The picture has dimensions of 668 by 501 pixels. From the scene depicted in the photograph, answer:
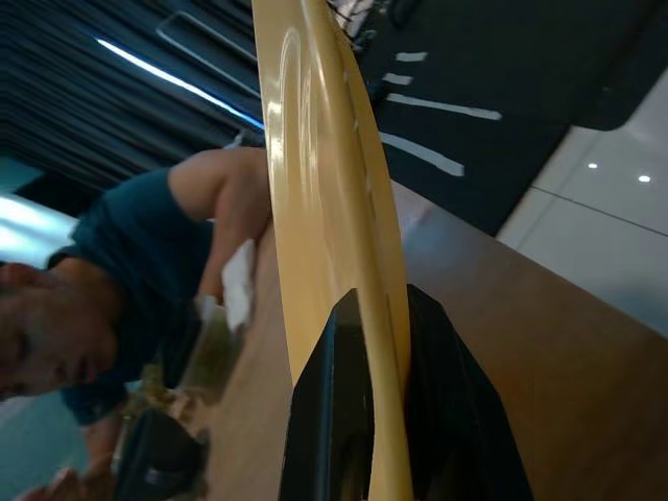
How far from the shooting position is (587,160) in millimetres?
1032

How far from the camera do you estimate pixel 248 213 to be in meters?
0.60

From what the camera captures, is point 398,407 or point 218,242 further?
point 218,242

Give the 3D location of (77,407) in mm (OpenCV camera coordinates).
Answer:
(-511, 323, 845)

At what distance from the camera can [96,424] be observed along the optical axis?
850mm

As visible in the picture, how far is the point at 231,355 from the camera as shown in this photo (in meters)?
0.49

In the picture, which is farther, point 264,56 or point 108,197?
point 108,197

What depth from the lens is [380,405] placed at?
0.07m

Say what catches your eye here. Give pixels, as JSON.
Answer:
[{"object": "yellow plate", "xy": [318, 199]}]

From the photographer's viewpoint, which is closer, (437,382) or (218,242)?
(437,382)

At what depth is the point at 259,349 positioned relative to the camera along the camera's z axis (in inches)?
16.41

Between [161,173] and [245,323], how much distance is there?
0.37 m

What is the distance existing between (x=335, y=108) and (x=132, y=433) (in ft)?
1.61

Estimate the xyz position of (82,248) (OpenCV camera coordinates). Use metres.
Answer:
(-0.443, 0.005, 0.748)

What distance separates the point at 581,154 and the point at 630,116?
0.412ft

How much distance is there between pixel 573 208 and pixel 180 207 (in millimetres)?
888

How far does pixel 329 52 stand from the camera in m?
0.08

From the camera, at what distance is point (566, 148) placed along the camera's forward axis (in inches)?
43.24
